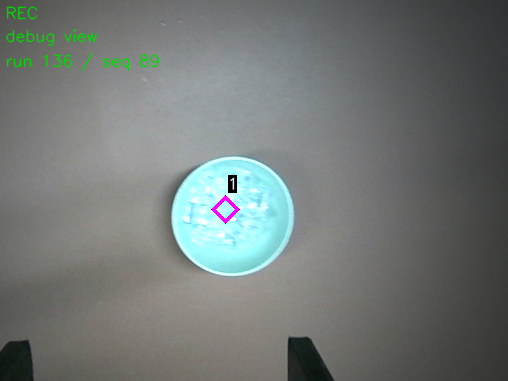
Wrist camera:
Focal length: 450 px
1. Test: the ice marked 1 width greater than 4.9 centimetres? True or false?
true
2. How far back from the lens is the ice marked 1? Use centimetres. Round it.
Close to 53 centimetres.
